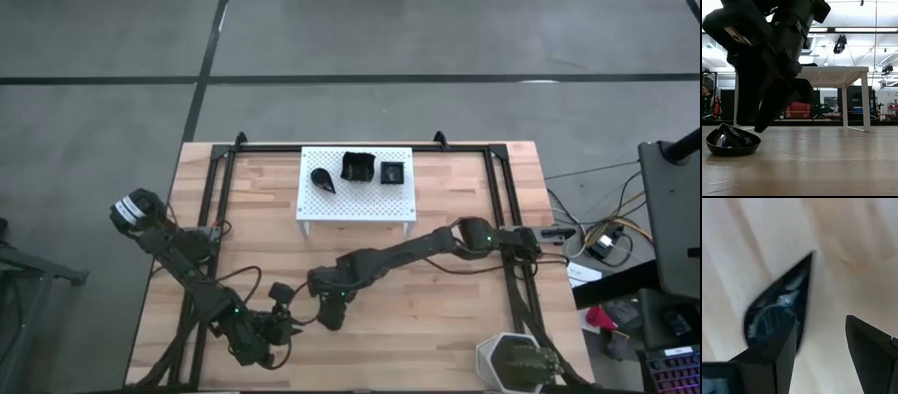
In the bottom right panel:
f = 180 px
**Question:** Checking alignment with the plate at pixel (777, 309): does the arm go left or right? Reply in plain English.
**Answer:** The lateral correction needed for the plate at pixel (777, 309) is to the left.

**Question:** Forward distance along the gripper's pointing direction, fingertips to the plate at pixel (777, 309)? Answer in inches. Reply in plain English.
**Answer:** The gripper's remaining advance to be level with the plate at pixel (777, 309) is 0.6 in.

